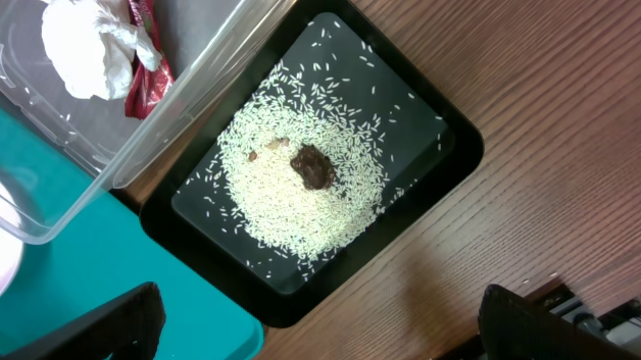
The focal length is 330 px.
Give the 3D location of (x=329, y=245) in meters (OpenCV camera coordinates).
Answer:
(0.009, 0.068, 0.343)

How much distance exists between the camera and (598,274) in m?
0.33

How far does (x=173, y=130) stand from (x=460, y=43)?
266 millimetres

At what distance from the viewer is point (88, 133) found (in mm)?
322

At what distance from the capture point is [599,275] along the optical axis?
33.3cm

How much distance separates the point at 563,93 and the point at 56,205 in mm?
509

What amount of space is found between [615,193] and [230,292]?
38.1cm

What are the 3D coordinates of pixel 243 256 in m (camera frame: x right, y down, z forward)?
(-0.083, 0.083, 0.358)

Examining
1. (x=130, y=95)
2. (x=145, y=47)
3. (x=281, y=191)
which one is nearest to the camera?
(x=145, y=47)

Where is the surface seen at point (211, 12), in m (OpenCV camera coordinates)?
(-0.092, -0.141, 0.278)

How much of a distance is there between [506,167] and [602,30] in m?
0.13

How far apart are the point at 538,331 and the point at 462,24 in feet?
0.86

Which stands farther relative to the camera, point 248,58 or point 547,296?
point 547,296

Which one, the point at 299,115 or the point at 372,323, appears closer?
the point at 299,115

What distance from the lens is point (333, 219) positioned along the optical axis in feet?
1.09

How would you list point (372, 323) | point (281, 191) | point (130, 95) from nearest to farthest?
point (130, 95) → point (281, 191) → point (372, 323)

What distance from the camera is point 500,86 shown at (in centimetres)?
28.0

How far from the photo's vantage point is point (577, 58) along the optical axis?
269 millimetres

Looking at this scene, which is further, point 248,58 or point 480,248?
point 480,248

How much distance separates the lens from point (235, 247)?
355mm

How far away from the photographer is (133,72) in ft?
0.89

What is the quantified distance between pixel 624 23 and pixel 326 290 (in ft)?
1.11

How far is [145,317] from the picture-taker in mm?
86
